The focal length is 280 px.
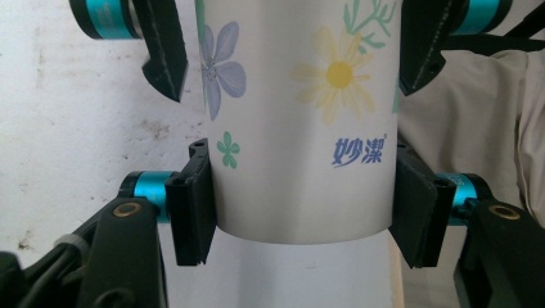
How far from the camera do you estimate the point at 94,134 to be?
20.2 centimetres

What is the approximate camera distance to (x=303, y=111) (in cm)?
6.9

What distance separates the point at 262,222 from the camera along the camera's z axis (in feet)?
0.244

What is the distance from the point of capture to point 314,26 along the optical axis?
64 millimetres

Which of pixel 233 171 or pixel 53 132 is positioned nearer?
pixel 233 171

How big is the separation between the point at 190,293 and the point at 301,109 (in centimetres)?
17.2

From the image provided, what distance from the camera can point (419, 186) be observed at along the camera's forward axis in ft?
0.250

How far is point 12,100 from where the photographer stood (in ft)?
0.650

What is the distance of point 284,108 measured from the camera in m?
0.069

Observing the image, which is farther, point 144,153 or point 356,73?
point 144,153

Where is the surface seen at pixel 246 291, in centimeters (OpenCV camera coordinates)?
(-1.9, 9.6, 19.4)

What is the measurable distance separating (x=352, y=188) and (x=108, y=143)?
0.191 meters

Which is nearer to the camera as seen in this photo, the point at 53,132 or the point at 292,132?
the point at 292,132

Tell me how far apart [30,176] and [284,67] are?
0.212m

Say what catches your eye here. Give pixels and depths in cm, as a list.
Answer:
- flowered paper cup (302, 128): 6.9 cm

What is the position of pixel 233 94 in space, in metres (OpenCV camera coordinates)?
(-0.010, -0.015, 0.072)

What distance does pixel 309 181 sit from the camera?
71 mm
